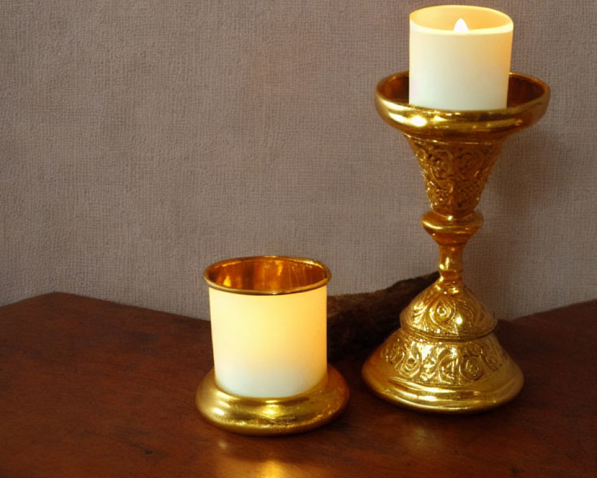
depth reading for the cream colored candle at column 268, row 325: 0.768 m
depth reading for the wooden branch: 0.888 m
depth reading for the gold rim of votive holder at column 267, row 275: 0.837 m
depth reading for the candlestick base at column 273, row 408: 0.771 m
